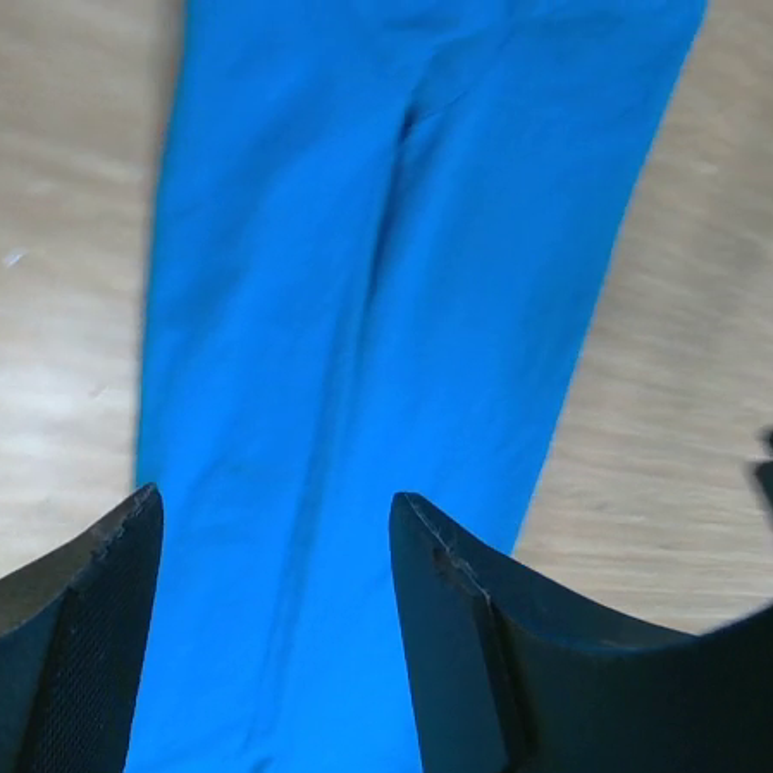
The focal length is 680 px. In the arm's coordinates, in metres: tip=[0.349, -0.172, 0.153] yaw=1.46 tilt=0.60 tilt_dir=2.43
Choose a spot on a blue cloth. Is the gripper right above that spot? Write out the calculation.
Blue cloth: pixel (400, 176)
Spot straight below the gripper: (158, 341)
Error right in the image: about 0.099 m
Error up in the image: about 0.060 m
Image right, in the arm's axes = (cos(yaw), sin(yaw)) = (cos(1.46), sin(1.46)) = (0.111, 0.994)
Image up, in the arm's axes = (-sin(yaw), cos(yaw)) = (-0.994, 0.111)
Move = error right * image right + error up * image up = 0.099 * (0.111, 0.994) + 0.060 * (-0.994, 0.111) = (-0.049, 0.105) m
New position = tip + move = (0.349, -0.172) + (-0.049, 0.105) = (0.300, -0.067) m
Distance to move = sqrt((-0.049)^2 + 0.105^2) = 0.116 m
Lined up (within 0.02 m)? 0.116 >= 0.02, so no
